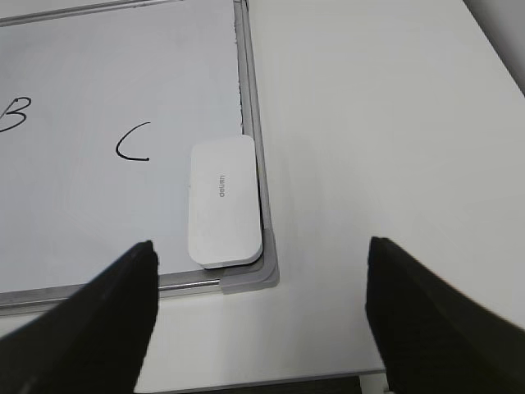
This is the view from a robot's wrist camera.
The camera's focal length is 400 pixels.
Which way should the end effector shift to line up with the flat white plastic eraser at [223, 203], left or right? Left
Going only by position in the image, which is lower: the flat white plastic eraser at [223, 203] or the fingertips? The fingertips
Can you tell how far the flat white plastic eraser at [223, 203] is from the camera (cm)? 34.3 centimeters
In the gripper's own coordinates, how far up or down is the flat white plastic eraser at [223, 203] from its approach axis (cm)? 8.5 centimeters down
